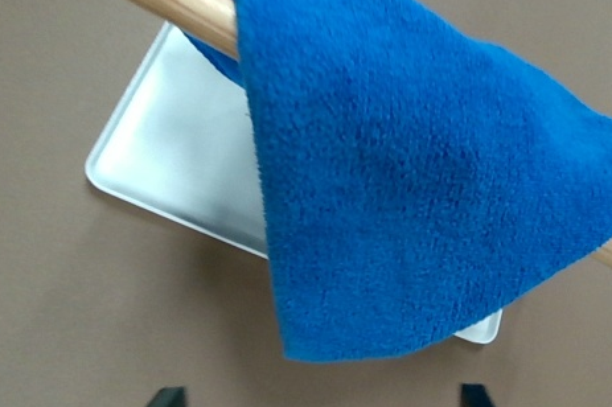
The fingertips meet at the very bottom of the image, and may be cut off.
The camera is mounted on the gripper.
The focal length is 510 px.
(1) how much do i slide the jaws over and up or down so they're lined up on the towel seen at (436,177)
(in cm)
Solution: 3.5 cm to the right and 7.1 cm up
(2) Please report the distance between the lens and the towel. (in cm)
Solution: 15.6 cm
